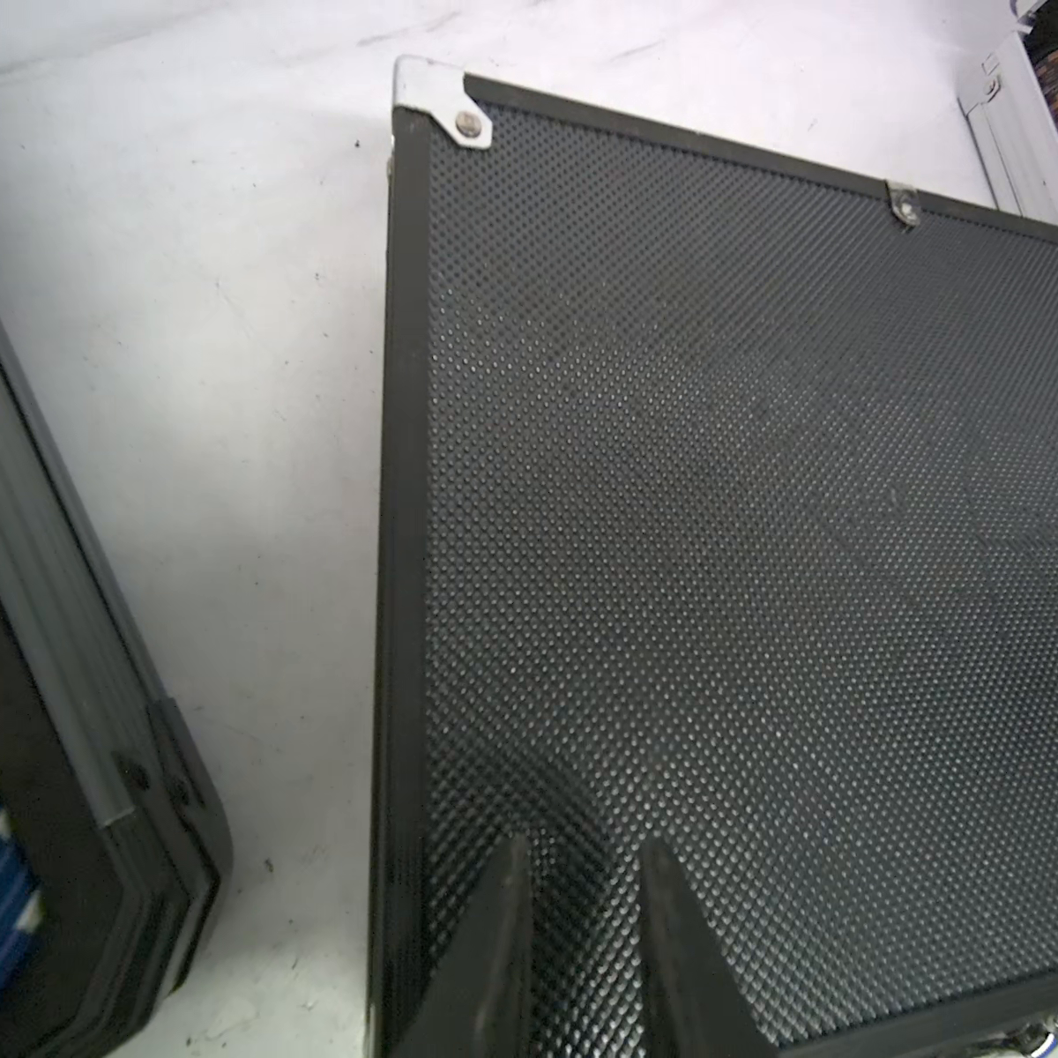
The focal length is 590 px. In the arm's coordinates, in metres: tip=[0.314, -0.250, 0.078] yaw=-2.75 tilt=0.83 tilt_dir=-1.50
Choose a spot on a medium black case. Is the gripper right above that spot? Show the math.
Medium black case: pixel (838, 550)
Going straight down, the gripper lands at: (547, 861)
Gap right in the picture ≈ 0.070 m
Gap up in the picture ≈ 0.057 m
Picture right, in the arm's axes = (cos(yaw), sin(yaw)) = (cos(-2.75), sin(-2.75)) = (-0.924, -0.382)
Picture up, in the arm's axes = (-sin(yaw), cos(yaw)) = (0.382, -0.924)
Move = gap right * picture right + gap up * picture up = 0.070 * (-0.924, -0.382) + 0.057 * (0.382, -0.924) = (-0.043, -0.079) m
Goal = tip + move = (0.314, -0.250) + (-0.043, -0.079) = (0.271, -0.329) m
Length of the move = sqrt((-0.043)^2 + (-0.079)^2) = 0.090 m
Lined up (within 0.02 m)? 0.090 >= 0.02, so no
